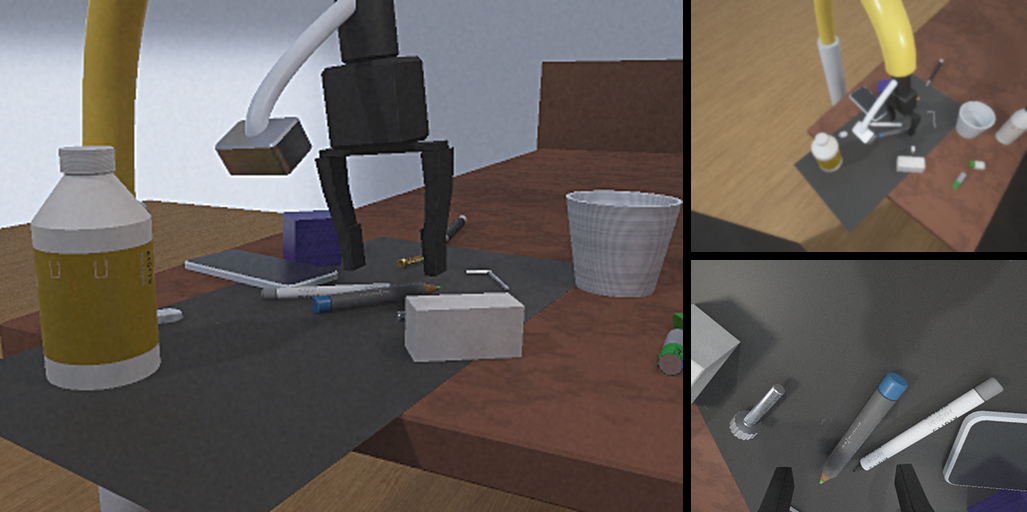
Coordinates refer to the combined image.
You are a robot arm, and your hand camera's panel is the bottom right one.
I want to know how far the phone at [1011, 453] is from the camera.
15.5 cm.
I want to know how far point [956, 448] is from the camera.
15.8 cm.
I want to know how far the pen at [932, 423] is from the camera.
14.4 cm.
I want to know how far point [717, 353] is from the camera.
10.9 cm.
